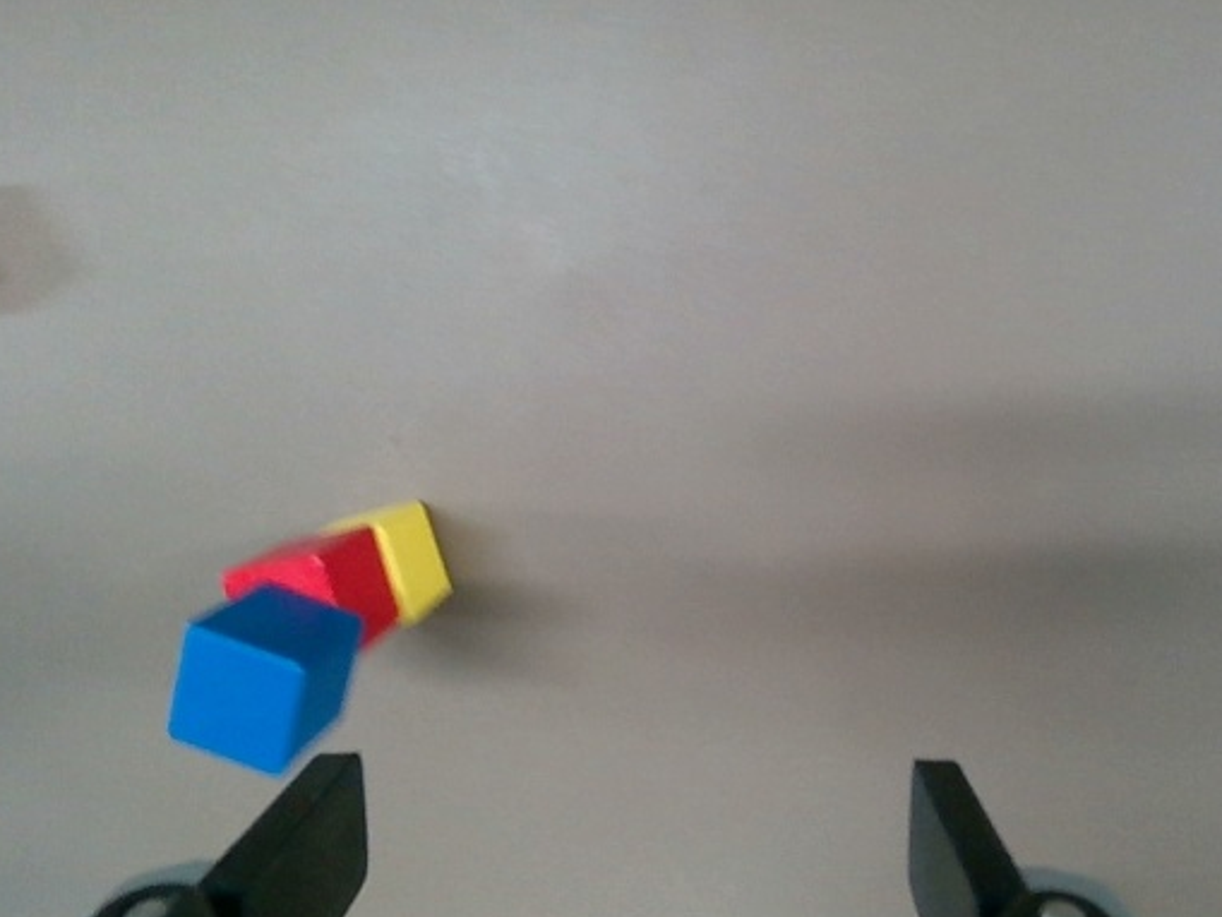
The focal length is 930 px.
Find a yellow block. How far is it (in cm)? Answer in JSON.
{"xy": [402, 526], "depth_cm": 45.2}
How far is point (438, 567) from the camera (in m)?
0.477
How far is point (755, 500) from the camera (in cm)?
46.2
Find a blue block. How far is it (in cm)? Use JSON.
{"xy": [262, 680], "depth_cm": 34.4}
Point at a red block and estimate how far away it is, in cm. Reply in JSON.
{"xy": [332, 567], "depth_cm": 39.0}
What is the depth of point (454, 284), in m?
0.460
